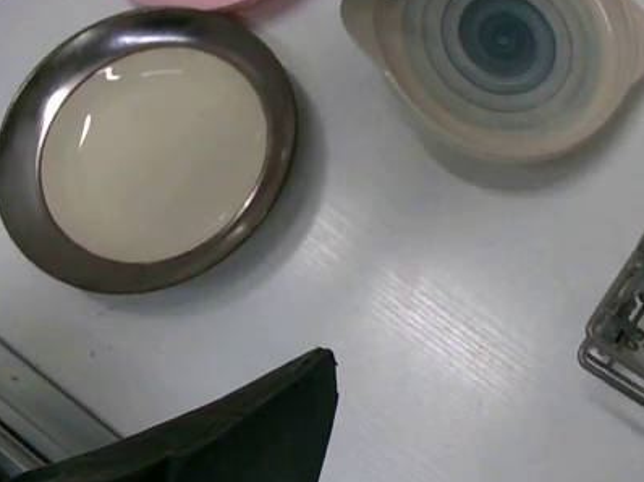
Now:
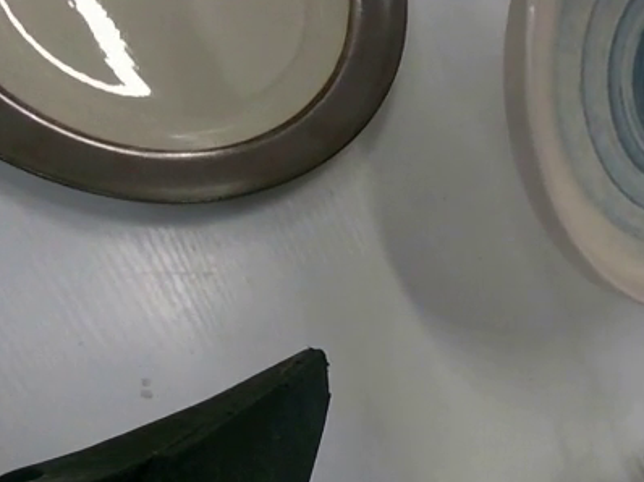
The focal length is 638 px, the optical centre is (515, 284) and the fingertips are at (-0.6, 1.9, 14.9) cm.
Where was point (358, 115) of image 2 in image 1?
[287, 156]
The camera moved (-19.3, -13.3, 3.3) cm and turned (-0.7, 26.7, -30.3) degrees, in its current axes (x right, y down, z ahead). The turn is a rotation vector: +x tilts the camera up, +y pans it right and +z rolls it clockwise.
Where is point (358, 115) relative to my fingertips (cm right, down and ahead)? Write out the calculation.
Match in image 1: (287, 156)
Lens distortion: small
With the camera's turn undone = (287, 156) rotated by (0.7, -26.7, 30.3) degrees = (14, -114)
Parallax in x = 14 − 358 = -344 px
Pixels from centre = 14 − 515 = -501 px
Depth = (focal length × move right − pixels from centre × move ahead) ÷ parallax = (638 × (-19.3) − (-501) × 3.3) ÷ (-344) = (-12313.4 − (-1653.3)) ÷ (-344) = -10660.1 ÷ (-344) = 31.0 cm
Right of the camera = (x − centre x) × depth ÷ focal length = (358 − 515) × 31.0 ÷ 638 = -7.6 cm
Down from the camera = (y − centre y) × depth ÷ focal length = (115 − 284) × 31.0 ÷ 638 = -8.2 cm
From the fingertips = (right, down, depth) − fingertips = (-7.6, -8.2, 31.0) − (-0.6, 1.9, 14.9) = (-7.0, -10.1, 16.1) cm
Would the fingertips close on that exact spot? no
